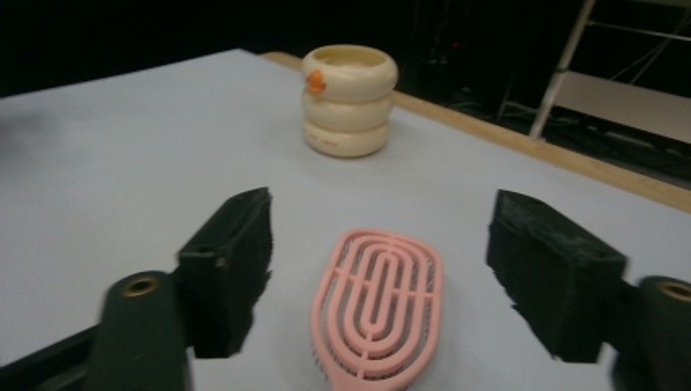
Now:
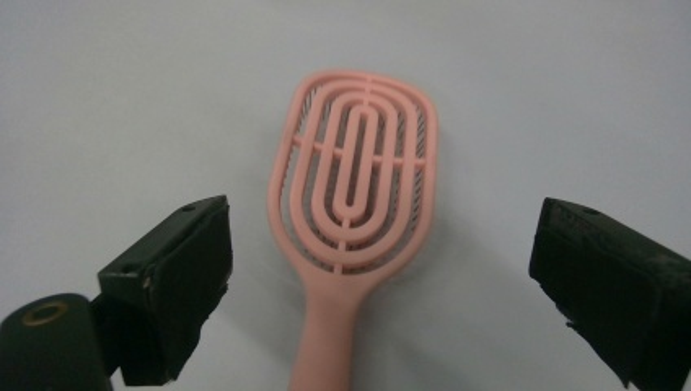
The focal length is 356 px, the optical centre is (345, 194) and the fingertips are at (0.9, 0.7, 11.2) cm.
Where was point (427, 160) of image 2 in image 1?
[434, 294]
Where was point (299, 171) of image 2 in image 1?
[336, 294]
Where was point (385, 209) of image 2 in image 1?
[400, 329]
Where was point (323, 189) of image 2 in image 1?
[353, 311]
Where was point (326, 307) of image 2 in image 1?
out of view
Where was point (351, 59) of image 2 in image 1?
[379, 224]
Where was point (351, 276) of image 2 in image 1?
[370, 381]
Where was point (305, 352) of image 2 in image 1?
out of view
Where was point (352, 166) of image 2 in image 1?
[376, 296]
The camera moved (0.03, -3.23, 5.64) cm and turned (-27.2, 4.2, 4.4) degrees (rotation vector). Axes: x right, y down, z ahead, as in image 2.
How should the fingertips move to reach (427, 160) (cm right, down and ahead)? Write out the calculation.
Same point in image 1: (434, 294)
Lens distortion: small
Corrected for the turn = (434, 294) rotated by (27.2, -4.2, -4.4) degrees = (406, 115)
Disparity in y = 115 - 160 = -45 px
Pixels from centre = 115 - 194 = -79 px
Depth = (focal length * move down - pixels from centre * move ahead) / disparity = (356 * (-3.23) - (-79) * 5.64) / (-45) = (-1149.88 - (-445.56)) / (-45) = -704.32 / (-45) = 15.7 cm
Right of the camera = (x - centre x) * depth / focal length = (427 - 345) * 15.7 / 356 = 3.6 cm
Down from the camera = (y - centre y) * depth / focal length = (160 - 194) * 15.7 / 356 = -1.5 cm
From the fingertips = (right, down, depth) - fingertips = (3.6, -1.5, 15.7) - (0.9, 0.7, 11.2) = (2.7, -2.2, 4.5) cm
If I closed now, would that point be between the fingertips? no
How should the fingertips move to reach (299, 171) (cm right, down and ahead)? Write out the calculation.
Same point in image 1: (336, 294)
Lens distortion: small
Corrected for the turn = (336, 294) rotated by (27.2, -4.2, -4.4) degrees = (311, 123)
Disparity in y = 123 - 171 = -48 px
Pixels from centre = 123 - 194 = -71 px
Depth = (focal length * move down - pixels from centre * move ahead) / disparity = (356 * (-3.23) - (-71) * 5.64) / (-48) = (-1149.88 - (-400.44)) / (-48) = -749.44 / (-48) = 15.6 cm
Right of the camera = (x - centre x) * depth / focal length = (299 - 345) * 15.6 / 356 = -2.0 cm
Down from the camera = (y - centre y) * depth / focal length = (171 - 194) * 15.6 / 356 = -1.0 cm
From the fingertips = (right, down, depth) - fingertips = (-2.0, -1.0, 15.6) - (0.9, 0.7, 11.2) = (-2.9, -1.7, 4.4) cm
If I closed now, would that point be between the fingertips? no
